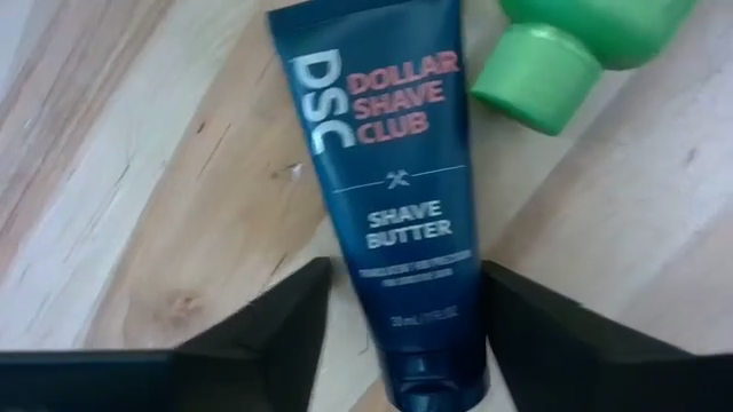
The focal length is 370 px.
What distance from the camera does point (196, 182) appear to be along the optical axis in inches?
3.80

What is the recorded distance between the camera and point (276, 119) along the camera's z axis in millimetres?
92

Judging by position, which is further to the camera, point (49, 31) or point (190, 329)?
point (190, 329)

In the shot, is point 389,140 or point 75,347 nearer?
point 389,140

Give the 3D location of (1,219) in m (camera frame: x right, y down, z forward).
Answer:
(-0.100, 0.003, 0.100)

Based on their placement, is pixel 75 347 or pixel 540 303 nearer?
pixel 540 303

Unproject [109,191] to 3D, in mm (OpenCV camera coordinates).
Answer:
(-69, -5, 97)

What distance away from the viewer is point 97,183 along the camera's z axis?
0.10m

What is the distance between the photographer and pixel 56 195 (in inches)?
3.85

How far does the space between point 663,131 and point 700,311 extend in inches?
2.29

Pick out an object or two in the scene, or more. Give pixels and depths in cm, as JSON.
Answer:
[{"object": "desk", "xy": [138, 172], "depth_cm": 9.6}, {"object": "green bottle", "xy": [573, 40], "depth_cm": 6.6}, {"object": "dark blue shave-butter tube", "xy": [384, 195], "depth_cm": 7.9}]

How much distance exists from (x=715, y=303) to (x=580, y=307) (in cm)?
6.8

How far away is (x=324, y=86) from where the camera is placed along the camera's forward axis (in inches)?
2.89

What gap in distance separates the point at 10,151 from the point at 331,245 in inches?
3.37

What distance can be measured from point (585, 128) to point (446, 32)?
0.152 ft

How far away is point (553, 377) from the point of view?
2.73 inches

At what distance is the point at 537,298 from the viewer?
0.08 metres

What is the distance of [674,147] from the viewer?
9.4 centimetres
